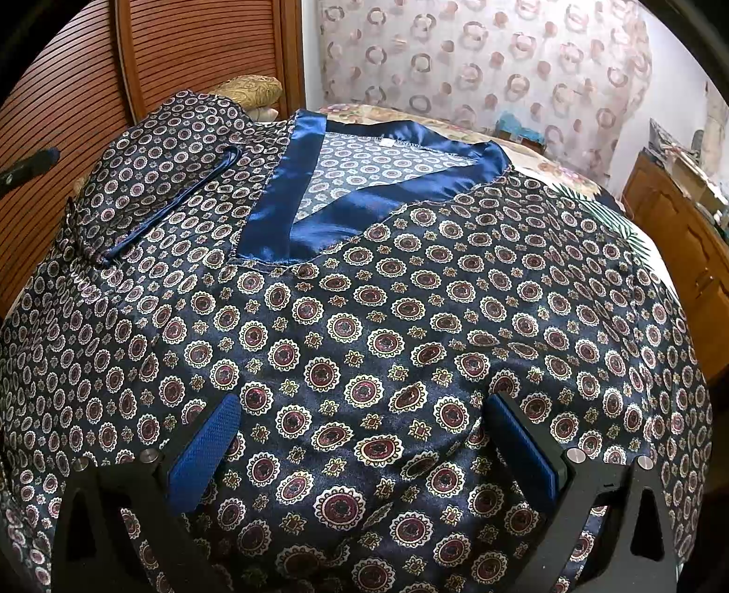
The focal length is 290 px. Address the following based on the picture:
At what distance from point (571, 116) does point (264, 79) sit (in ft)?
6.067

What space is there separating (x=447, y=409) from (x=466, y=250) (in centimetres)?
9.7

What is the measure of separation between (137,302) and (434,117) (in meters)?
2.011

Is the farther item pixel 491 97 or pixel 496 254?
pixel 491 97

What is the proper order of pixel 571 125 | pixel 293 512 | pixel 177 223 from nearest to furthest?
pixel 293 512
pixel 177 223
pixel 571 125

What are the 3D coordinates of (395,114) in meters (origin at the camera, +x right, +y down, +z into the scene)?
(0.138, -0.831, 1.129)

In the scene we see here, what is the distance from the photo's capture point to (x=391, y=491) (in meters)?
0.084

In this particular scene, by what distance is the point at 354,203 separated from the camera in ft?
0.601

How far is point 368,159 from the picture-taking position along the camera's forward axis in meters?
0.237

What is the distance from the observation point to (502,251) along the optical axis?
16.3 centimetres

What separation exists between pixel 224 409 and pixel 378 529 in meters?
0.068

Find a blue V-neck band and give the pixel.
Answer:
(314, 212)

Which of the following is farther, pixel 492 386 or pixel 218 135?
pixel 218 135

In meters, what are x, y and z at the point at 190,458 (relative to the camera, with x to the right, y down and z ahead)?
(-0.051, 0.046, 0.063)

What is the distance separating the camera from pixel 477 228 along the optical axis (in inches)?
6.91

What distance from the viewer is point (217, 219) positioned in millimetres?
178

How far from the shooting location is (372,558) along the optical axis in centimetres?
6.3

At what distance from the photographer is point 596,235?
0.179 meters
